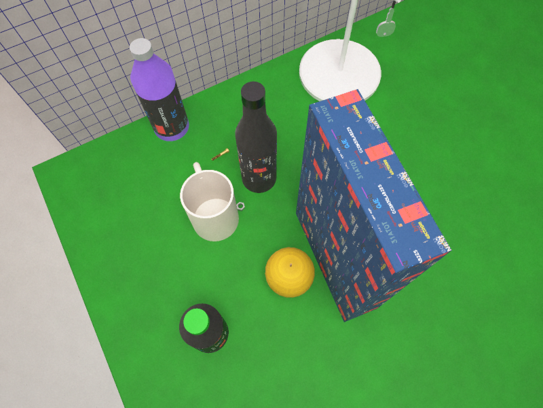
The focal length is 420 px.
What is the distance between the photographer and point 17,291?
1502 mm

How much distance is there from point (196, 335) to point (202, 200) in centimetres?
24.3

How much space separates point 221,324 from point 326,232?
0.594 feet

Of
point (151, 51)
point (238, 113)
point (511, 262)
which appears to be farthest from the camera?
point (238, 113)

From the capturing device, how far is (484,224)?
2.285 ft

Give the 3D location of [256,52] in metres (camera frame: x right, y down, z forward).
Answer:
(-0.043, -0.450, 1.265)

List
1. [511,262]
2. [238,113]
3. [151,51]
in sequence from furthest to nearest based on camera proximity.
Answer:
[238,113]
[511,262]
[151,51]

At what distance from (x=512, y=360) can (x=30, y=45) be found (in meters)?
1.053

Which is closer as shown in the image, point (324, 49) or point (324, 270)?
point (324, 270)

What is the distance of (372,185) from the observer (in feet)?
1.304

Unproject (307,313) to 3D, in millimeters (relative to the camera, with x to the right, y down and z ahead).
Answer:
(55, 164, 642)

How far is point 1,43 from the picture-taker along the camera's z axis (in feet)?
2.800

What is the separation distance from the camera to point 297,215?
2.281ft

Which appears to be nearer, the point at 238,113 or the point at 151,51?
the point at 151,51

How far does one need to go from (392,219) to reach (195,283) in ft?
1.227

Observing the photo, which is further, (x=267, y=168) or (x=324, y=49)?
(x=324, y=49)

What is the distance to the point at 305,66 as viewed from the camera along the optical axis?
2.665 feet

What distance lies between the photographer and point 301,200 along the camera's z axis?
0.626 metres

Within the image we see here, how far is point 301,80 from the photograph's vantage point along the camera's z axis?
80.3cm

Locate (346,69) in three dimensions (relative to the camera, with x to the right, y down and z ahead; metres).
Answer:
(0.143, -0.255, 0.808)

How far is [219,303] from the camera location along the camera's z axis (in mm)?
648

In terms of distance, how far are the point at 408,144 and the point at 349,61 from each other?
0.659 feet

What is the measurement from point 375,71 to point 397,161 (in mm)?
458
